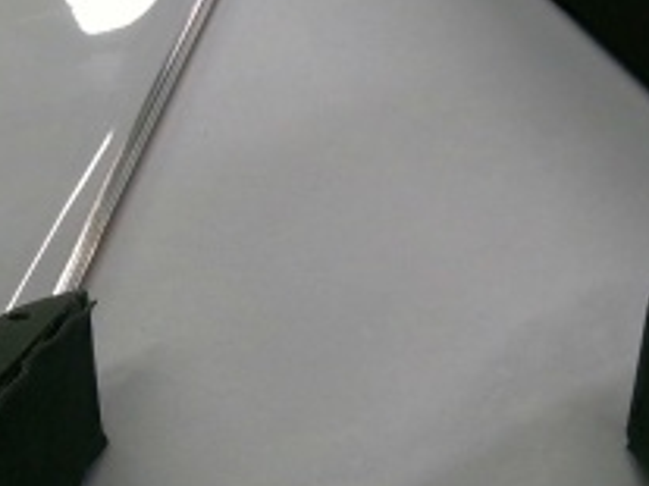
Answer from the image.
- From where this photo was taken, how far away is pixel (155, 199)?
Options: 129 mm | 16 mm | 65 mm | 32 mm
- 129 mm
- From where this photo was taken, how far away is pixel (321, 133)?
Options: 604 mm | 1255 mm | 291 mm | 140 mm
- 140 mm
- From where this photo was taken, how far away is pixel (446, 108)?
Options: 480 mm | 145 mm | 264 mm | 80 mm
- 145 mm
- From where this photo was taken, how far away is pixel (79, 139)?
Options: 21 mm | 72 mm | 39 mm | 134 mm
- 134 mm
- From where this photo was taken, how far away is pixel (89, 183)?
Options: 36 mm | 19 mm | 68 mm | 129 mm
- 129 mm
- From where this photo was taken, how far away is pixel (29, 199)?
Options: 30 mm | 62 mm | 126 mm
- 126 mm
